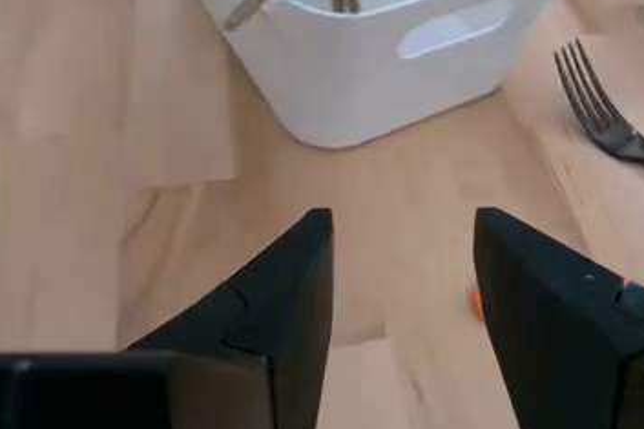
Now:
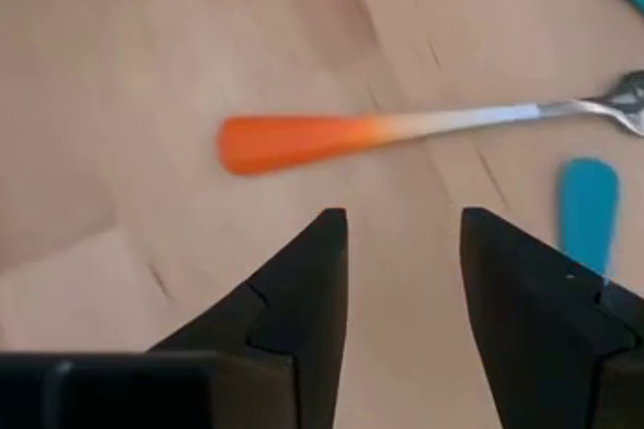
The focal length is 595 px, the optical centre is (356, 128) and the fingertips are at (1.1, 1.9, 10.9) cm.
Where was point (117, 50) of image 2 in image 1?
[397, 215]
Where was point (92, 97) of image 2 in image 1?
[375, 241]
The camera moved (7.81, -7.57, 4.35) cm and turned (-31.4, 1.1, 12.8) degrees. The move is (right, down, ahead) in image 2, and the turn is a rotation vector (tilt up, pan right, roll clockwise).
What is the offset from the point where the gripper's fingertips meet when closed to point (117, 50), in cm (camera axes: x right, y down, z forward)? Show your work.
In image 1: (397, 215)
Lens distortion: small
Corrected for the turn = (397, 215) rotated by (31.4, -1.1, -12.8) degrees = (369, -134)
Shift in x = 369 − 117 = 252 px
Pixels from centre = 369 − 356 = 13 px
Depth = (focal length × move right − pixels from centre × move ahead) / shift = (595 × 7.81 − 13 × 4.35) / 252 = (4646.95 − 56.55) / 252 = 4590.4 / 252 = 18.2 cm
Right of the camera = (x − centre x) × depth / focal length = (117 − 356) × 18.2 / 595 = -7.3 cm
Down from the camera = (y − centre y) × depth / focal length = (50 − 128) × 18.2 / 595 = -2.4 cm
From the fingertips = (right, down, depth) − fingertips = (-7.3, -2.4, 18.2) − (1.1, 1.9, 10.9) = (-8.4, -4.3, 7.3) cm
Between the fingers? no
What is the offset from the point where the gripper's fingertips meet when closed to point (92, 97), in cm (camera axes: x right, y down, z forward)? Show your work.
In image 1: (375, 241)
Lens distortion: small
Corrected for the turn = (375, 241) rotated by (31.4, -1.1, -12.8) degrees = (351, -100)
Shift in x = 351 − 92 = 259 px
Pixels from centre = 351 − 356 = -5 px
Depth = (focal length × move right − pixels from centre × move ahead) / shift = (595 × 7.81 − (-5) × 4.35) / 259 = (4646.95 − (-21.75)) / 259 = 4668.7 / 259 = 18.0 cm
Right of the camera = (x − centre x) × depth / focal length = (92 − 356) × 18.0 / 595 = -8.0 cm
Down from the camera = (y − centre y) × depth / focal length = (97 − 128) × 18.0 / 595 = -0.9 cm
From the fingertips = (right, down, depth) − fingertips = (-8.0, -0.9, 18.0) − (1.1, 1.9, 10.9) = (-9.1, -2.8, 7.1) cm
Between the fingers? no
